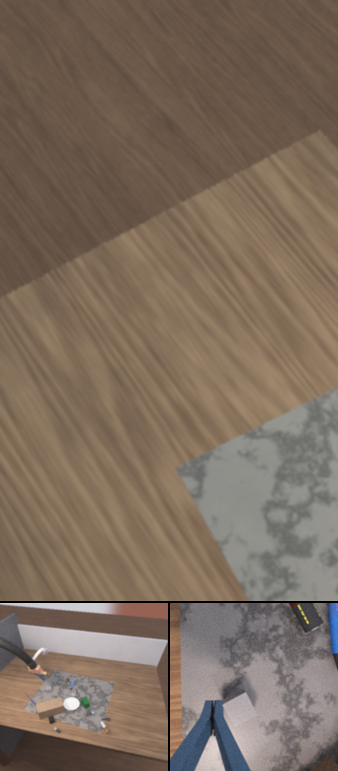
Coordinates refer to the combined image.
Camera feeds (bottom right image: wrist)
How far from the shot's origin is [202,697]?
0.260 metres

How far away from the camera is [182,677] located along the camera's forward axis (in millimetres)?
252

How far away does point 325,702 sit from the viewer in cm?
28.8

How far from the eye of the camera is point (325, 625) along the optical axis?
27.6 cm

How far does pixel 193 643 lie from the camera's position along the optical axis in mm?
250

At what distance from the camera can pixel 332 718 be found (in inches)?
11.49

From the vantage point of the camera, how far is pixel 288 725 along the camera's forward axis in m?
0.283

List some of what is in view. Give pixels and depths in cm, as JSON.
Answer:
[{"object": "battery", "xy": [305, 611], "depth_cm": 24.4}, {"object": "marker", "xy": [335, 629], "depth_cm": 26.5}, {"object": "block", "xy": [239, 708], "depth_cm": 23.5}]

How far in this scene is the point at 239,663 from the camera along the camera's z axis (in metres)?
0.263
